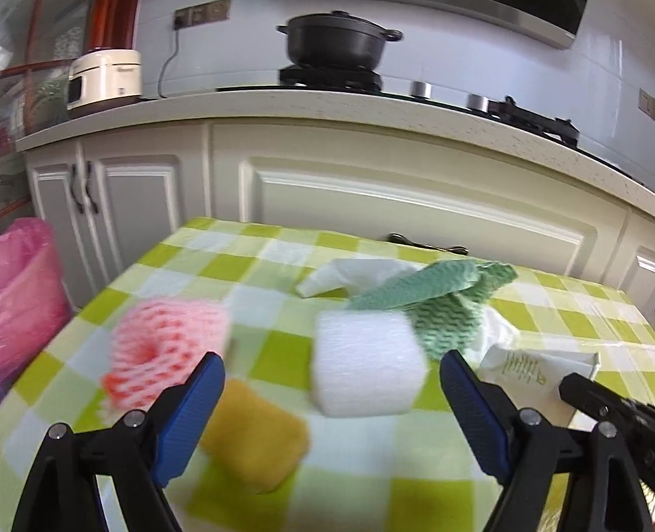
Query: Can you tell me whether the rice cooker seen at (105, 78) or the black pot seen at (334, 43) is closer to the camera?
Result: black pot
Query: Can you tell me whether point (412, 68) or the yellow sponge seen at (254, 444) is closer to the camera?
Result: yellow sponge seen at (254, 444)
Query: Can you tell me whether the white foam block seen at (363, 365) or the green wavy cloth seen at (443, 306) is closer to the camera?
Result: white foam block
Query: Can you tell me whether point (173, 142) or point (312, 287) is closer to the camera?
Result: point (312, 287)
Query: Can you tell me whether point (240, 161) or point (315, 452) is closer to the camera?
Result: point (315, 452)
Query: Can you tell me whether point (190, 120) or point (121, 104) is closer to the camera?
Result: point (190, 120)
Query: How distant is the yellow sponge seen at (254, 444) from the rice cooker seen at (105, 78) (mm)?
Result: 1058
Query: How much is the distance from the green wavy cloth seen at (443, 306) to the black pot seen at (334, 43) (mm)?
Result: 553
